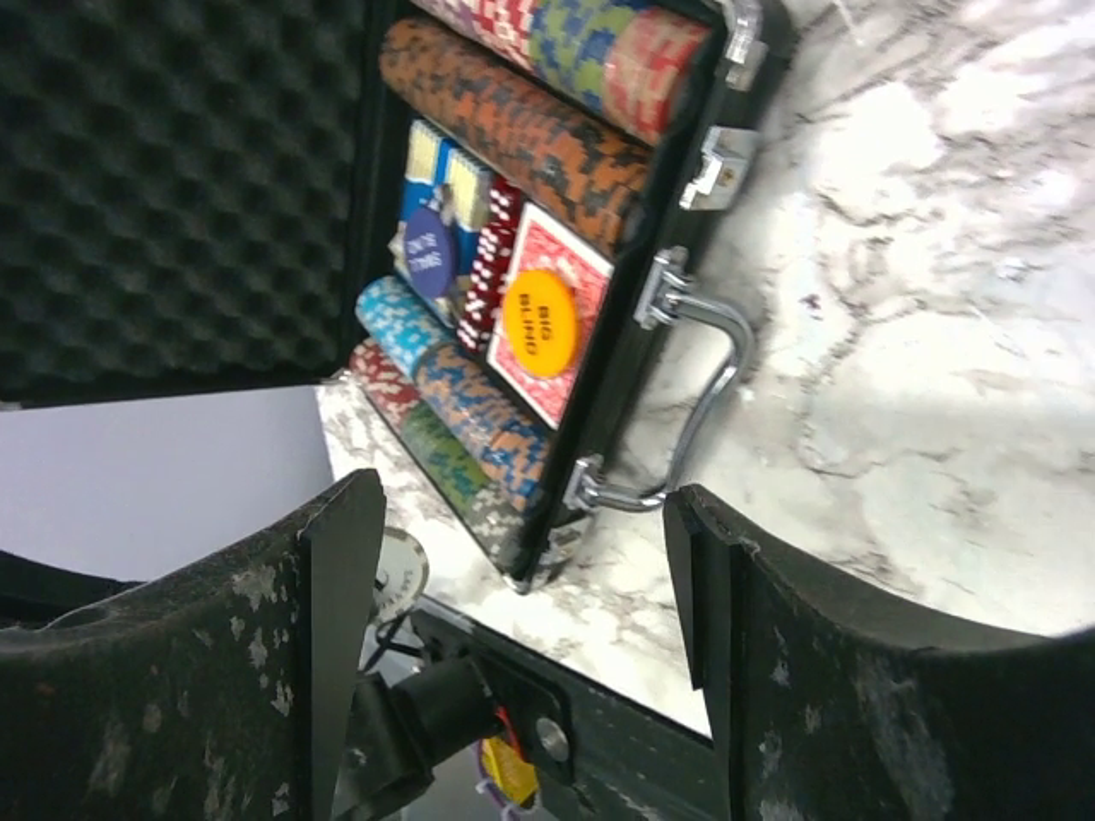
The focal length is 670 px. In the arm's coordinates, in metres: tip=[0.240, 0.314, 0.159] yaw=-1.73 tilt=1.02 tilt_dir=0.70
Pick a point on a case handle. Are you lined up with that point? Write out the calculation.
Case handle: at (668, 300)
Spot straight below the gripper: (853, 396)
Gap right in the image ≈ -0.056 m
Gap up in the image ≈ 0.032 m
Image right, in the arm's axes = (cos(yaw), sin(yaw)) = (cos(-1.73), sin(-1.73)) = (-0.159, -0.987)
Image up, in the arm's axes = (-sin(yaw), cos(yaw)) = (0.987, -0.159)
Move = gap right × image right + gap up × image up = -0.056 × (-0.159, -0.987) + 0.032 × (0.987, -0.159) = (0.040, 0.050) m
Goal = tip + move = (0.240, 0.314) + (0.040, 0.050) = (0.280, 0.364) m
Distance to move = √(0.040² + 0.050²) = 0.064 m
Lined up (within 0.02 m)? 0.064 ≥ 0.02, so no
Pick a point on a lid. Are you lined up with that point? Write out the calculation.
Lid: at (180, 141)
Spot straight below the gripper: (853, 396)
Gap right in the image ≈ -0.292 m
Gap up in the image ≈ 0.106 m
Image right, in the arm's axes = (cos(yaw), sin(yaw)) = (cos(-1.73), sin(-1.73)) = (-0.159, -0.987)
Image up, in the arm's axes = (-sin(yaw), cos(yaw)) = (0.987, -0.159)
Move = gap right × image right + gap up × image up = -0.292 × (-0.159, -0.987) + 0.106 × (0.987, -0.159) = (0.151, 0.271) m
Goal = tip + move = (0.240, 0.314) + (0.151, 0.271) = (0.391, 0.585) m
Distance to move = √(0.151² + 0.271²) = 0.310 m
Lined up (within 0.02 m)? 0.310 ≥ 0.02, so no
